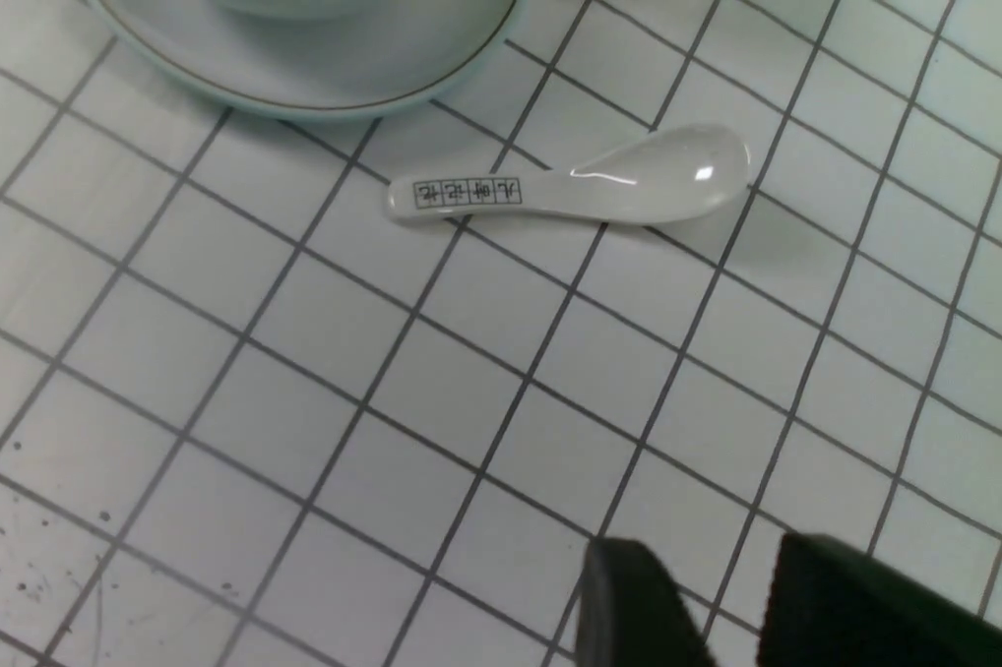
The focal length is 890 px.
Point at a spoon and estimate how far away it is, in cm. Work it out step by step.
Pixel: (667, 178)
Opposite edges: (437, 218), (749, 161)
Span in pixels = √((749 - 437)² + (218 - 161)²) = 317 px
Actual span ≈ 11.7 cm
Depth = focal length · actual span / span in pixels = 890 · 11.7 / 317 = 32.8 cm
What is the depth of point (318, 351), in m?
0.315
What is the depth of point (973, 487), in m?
0.352
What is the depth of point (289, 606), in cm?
29.3
